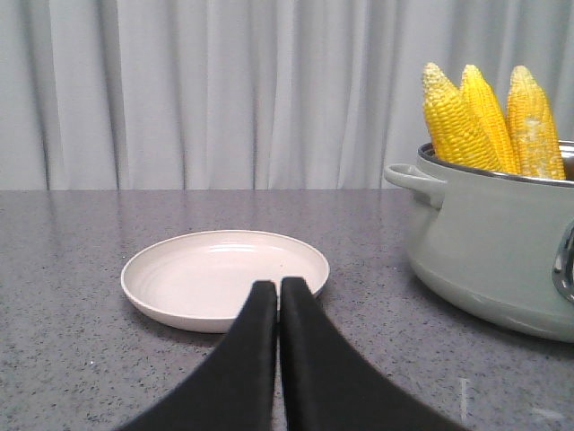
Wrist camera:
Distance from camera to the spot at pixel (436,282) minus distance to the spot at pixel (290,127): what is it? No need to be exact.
-40 cm
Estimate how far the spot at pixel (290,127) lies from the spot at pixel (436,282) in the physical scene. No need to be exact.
46 cm
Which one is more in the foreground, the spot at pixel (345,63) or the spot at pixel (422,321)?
The spot at pixel (422,321)
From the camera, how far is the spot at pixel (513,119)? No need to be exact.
48 cm
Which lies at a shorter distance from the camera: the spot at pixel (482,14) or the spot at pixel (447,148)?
The spot at pixel (447,148)
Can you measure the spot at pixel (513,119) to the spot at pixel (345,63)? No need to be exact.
35 cm
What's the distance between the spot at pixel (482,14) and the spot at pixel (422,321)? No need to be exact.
63 cm
